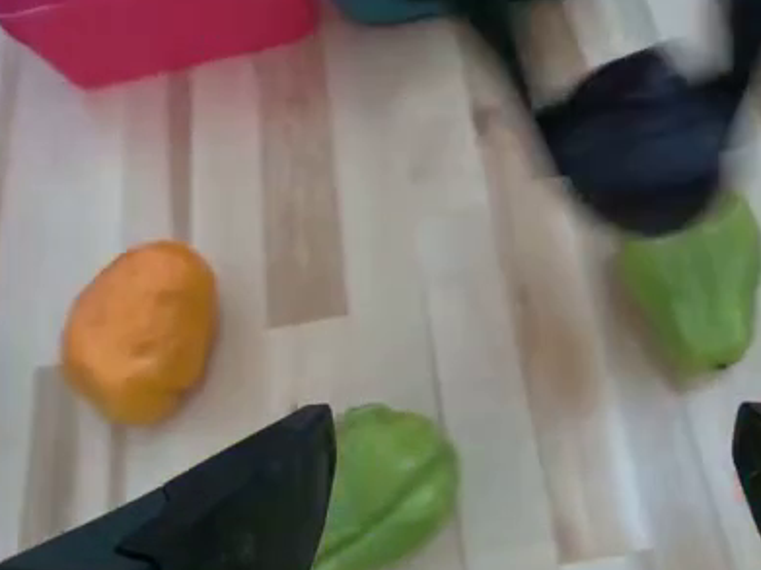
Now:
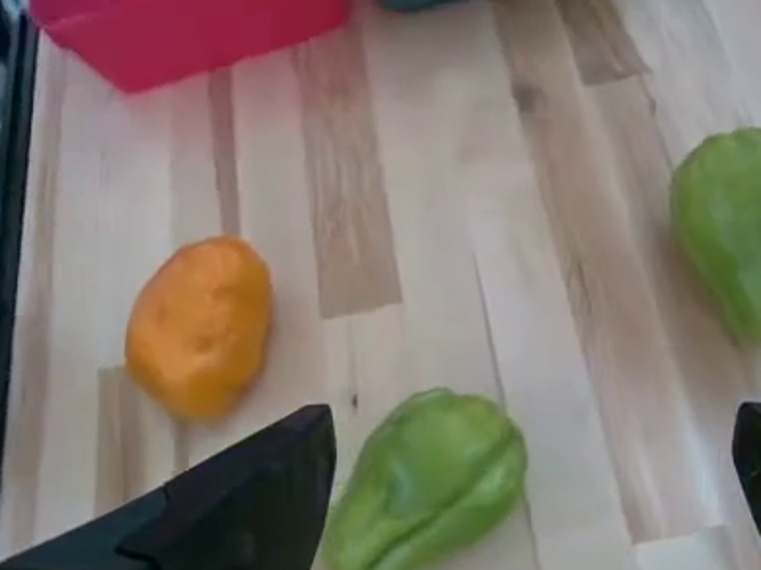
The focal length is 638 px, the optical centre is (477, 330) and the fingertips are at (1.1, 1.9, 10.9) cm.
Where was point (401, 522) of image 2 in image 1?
[334, 535]
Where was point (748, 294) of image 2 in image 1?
[682, 326]
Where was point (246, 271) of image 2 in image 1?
[191, 276]
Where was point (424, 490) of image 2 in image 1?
[357, 504]
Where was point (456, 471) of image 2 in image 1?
[388, 487]
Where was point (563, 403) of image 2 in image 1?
[499, 423]
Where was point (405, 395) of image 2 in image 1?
[343, 409]
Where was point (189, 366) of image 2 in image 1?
[128, 370]
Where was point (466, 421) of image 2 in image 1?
[400, 437]
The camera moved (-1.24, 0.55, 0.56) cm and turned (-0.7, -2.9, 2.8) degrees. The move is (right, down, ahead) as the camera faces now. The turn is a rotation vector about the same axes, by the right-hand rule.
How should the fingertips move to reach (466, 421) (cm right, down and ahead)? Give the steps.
Match in image 1: (400, 437)
Lens distortion: small
With the camera's turn undone = (400, 437) rotated by (0.7, 2.9, -2.8) degrees = (438, 431)
Parallax in x = 438 - 466 = -28 px
Pixels from centre = 438 - 477 = -39 px
Depth = (focal length · move right - pixels from centre · move ahead) / parallax = (638 · (-1.24) - (-39) · 0.56) / (-28) = (-791.12 - (-21.84)) / (-28) = -769.28 / (-28) = 27.5 cm
Right of the camera = (x - centre x) · depth / focal length = (466 - 477) · 27.5 / 638 = -0.5 cm
Down from the camera = (y - centre y) · depth / focal length = (421 - 330) · 27.5 / 638 = 3.9 cm
From the fingertips = (right, down, depth) - fingertips = (-0.5, 3.9, 27.5) - (1.1, 1.9, 10.9) = (-1.6, 2.0, 16.6) cm
Would the fingertips close on that exact spot? no
